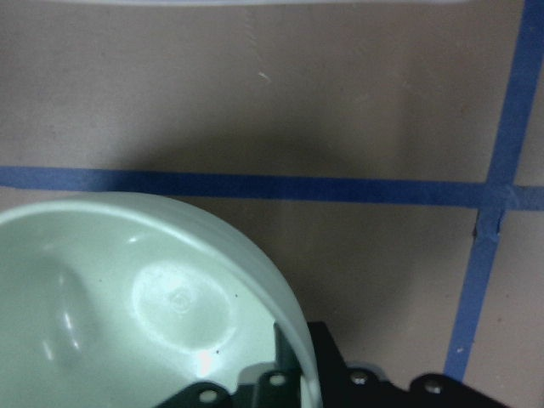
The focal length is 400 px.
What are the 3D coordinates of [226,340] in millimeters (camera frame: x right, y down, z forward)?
(-22, 63, 183)

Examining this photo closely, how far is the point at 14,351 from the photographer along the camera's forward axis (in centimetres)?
15.9

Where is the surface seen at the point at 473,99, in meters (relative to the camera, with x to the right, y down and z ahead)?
(0.070, -0.037, 0.139)

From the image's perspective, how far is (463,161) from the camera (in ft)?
0.482

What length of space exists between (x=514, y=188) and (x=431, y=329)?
70 mm

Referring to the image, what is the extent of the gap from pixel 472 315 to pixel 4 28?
217mm

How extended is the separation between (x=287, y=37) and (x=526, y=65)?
82 mm

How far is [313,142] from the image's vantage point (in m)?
0.149

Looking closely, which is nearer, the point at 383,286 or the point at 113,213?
the point at 113,213

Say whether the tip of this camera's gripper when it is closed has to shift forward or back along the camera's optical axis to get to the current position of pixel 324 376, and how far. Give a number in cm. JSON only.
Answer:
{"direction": "back", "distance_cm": 4.2}

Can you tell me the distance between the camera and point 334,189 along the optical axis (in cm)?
15.5

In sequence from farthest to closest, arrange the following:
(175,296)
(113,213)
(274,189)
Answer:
(175,296) > (274,189) > (113,213)

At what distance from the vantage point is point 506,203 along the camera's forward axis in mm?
151

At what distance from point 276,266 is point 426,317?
0.228 ft

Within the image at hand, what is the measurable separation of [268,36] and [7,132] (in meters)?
0.111

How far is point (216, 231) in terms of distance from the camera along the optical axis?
0.470 feet

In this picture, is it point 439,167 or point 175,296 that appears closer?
point 439,167

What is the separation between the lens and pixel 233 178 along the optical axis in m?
0.157

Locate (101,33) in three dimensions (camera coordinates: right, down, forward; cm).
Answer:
(-6.1, -6.1, 14.1)

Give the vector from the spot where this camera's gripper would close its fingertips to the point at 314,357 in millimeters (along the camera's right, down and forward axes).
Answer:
(1, -9, -35)

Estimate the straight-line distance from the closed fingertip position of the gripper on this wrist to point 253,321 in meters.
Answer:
0.025

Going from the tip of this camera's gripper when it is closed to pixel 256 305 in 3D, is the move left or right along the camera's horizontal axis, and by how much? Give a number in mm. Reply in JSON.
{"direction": "left", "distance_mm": 19}

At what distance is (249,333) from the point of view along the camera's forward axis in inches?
6.92

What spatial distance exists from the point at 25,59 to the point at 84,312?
0.352 feet

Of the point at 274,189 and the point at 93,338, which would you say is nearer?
the point at 274,189

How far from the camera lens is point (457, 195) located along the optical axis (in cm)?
15.2

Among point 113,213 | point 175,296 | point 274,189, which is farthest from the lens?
point 175,296
